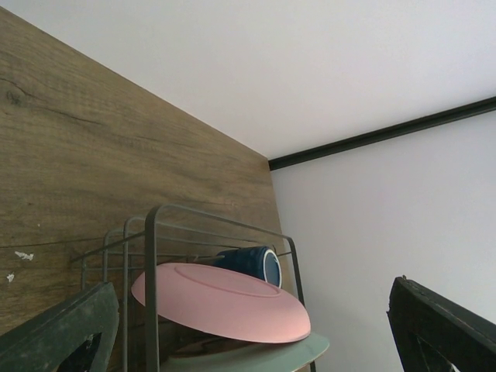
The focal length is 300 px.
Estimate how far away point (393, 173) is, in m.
0.862
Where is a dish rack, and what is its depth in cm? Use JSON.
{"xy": [150, 263], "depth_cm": 22.5}
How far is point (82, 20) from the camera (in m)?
0.322
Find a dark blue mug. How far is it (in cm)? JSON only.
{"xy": [248, 262], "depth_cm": 47.3}
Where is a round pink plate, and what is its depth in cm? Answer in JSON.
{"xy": [225, 298], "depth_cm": 28.4}
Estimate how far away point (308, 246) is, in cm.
92.9
